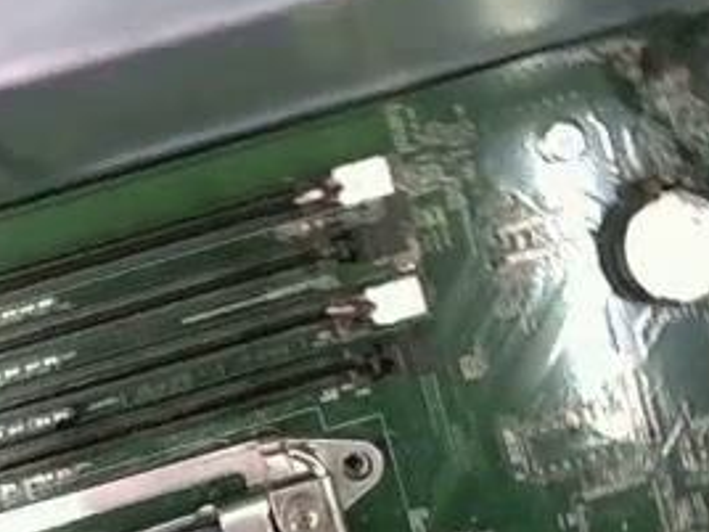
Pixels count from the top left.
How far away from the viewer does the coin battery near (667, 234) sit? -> 19.7 cm
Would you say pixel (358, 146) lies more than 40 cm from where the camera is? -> no
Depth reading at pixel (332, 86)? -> 17.5 cm
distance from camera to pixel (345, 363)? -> 19.2 cm
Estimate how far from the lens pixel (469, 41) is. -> 17.0 cm
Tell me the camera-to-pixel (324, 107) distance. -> 18.7 cm
